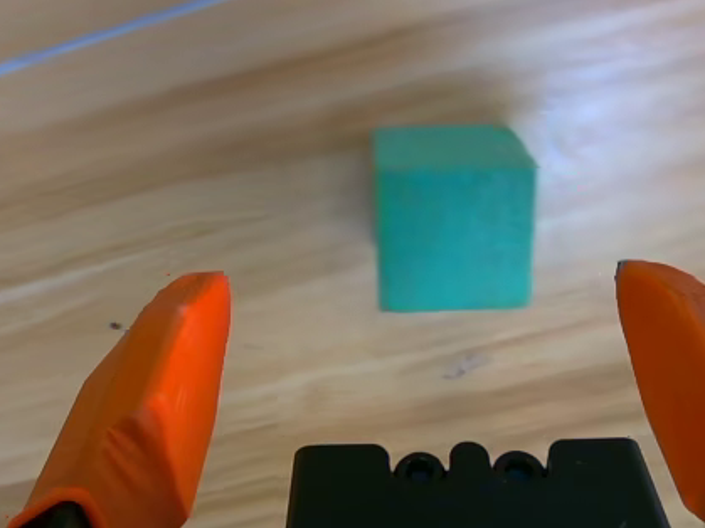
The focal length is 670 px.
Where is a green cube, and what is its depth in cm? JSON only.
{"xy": [455, 185], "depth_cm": 16.3}
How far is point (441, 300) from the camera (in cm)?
17.6
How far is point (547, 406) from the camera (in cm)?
24.2
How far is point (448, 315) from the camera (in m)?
0.225
